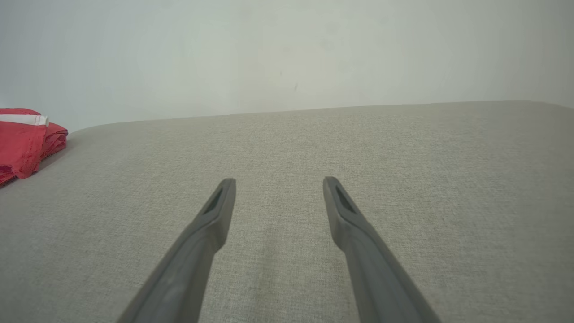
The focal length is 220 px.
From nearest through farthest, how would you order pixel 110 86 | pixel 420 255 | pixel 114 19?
pixel 420 255
pixel 114 19
pixel 110 86

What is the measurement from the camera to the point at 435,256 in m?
0.15

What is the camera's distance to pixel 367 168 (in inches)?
9.18

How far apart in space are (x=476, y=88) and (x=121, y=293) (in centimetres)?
71.7

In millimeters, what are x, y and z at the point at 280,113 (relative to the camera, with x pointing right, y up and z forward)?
(-14, 123, 413)

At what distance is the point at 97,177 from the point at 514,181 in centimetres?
48.7

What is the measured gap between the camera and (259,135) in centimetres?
33.1

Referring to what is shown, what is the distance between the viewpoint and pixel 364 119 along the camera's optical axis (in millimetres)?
341

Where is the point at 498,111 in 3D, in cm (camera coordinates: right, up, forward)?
(32.3, 10.4, 32.2)

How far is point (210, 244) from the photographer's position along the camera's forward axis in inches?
3.17

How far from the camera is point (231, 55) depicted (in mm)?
548

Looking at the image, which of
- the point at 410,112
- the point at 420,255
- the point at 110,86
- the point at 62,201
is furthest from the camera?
the point at 110,86

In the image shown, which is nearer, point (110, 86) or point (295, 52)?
point (295, 52)

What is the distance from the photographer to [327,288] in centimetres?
15.0

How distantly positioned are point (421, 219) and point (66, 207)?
384 mm

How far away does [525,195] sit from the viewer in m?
0.18

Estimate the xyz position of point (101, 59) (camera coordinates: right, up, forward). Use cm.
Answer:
(-54.8, 35.0, 61.3)

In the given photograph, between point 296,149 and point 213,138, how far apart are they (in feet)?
0.48

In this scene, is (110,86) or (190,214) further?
(110,86)

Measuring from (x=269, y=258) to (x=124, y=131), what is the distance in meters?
0.45

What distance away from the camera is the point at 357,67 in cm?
51.1

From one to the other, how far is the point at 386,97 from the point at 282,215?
0.48m

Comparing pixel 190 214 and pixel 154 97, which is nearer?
pixel 190 214
